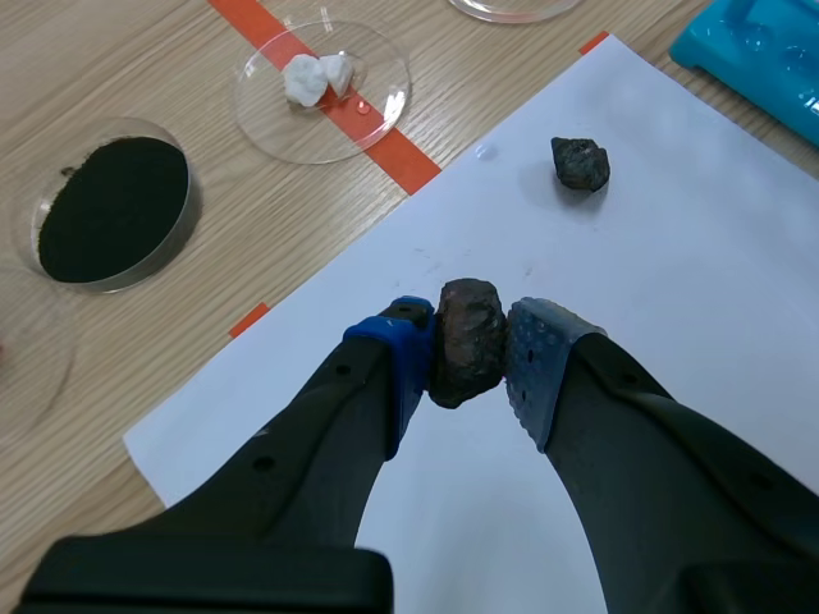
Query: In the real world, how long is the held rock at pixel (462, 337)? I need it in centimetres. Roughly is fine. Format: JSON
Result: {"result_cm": 3}
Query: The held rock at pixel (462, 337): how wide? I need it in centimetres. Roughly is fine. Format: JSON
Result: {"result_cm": 2}
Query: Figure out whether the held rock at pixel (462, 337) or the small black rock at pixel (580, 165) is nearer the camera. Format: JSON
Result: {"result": "held rock"}
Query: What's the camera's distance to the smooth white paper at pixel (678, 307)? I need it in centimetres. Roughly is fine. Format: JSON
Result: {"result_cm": 21}
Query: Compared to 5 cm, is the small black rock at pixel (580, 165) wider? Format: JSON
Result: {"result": false}
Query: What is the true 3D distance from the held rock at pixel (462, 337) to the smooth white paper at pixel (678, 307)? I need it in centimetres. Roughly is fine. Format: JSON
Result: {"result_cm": 13}
